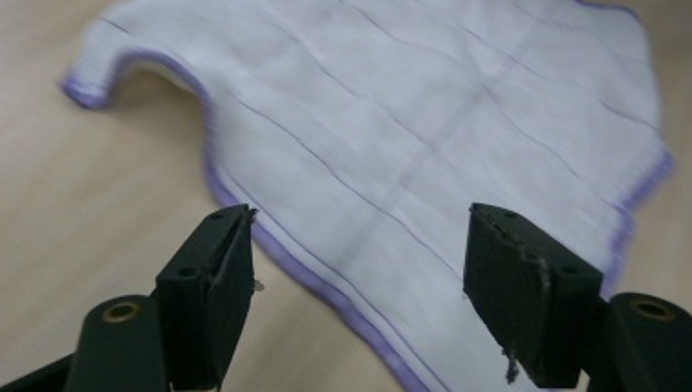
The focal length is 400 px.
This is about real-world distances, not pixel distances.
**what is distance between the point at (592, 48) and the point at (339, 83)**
15.6 centimetres

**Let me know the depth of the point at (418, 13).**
23.0 centimetres

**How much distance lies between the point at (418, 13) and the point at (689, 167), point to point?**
16.2 centimetres

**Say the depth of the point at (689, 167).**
20.8 centimetres

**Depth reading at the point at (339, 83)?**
19.8 centimetres

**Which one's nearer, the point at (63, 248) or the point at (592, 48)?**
the point at (63, 248)

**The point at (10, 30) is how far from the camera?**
18.3 centimetres

